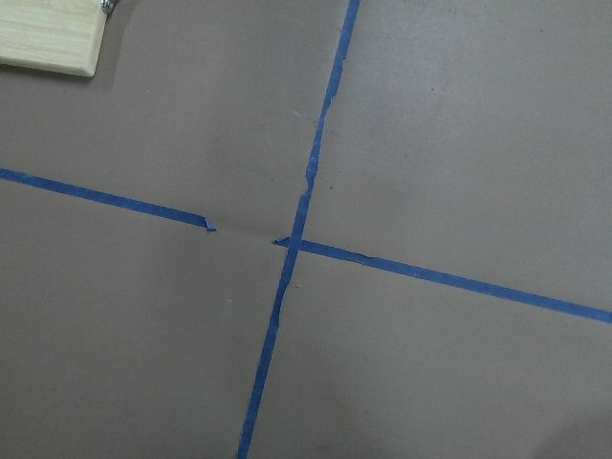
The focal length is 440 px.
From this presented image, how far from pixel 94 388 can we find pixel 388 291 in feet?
0.927

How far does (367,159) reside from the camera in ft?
1.330

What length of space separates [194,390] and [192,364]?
0.023m

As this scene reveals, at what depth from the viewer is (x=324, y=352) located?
39.8 cm

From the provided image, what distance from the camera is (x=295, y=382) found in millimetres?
397

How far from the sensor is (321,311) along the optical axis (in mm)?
400

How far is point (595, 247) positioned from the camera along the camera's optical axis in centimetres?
39.4

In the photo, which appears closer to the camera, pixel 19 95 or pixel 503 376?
pixel 503 376

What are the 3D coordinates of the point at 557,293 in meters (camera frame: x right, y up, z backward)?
(0.223, -0.058, -0.393)

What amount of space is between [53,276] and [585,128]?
19.95 inches

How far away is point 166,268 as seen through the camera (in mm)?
407

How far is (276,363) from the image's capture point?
399 millimetres

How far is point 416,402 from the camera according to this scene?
1.288 feet

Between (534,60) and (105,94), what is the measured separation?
39.9 cm

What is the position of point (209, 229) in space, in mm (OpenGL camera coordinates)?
(-89, -2, -407)

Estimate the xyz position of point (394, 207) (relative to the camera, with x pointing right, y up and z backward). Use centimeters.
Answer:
(7.9, 1.9, -40.2)

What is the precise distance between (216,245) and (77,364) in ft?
0.550

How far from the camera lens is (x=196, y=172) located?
16.16 inches

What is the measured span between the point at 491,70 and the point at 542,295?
0.210 metres
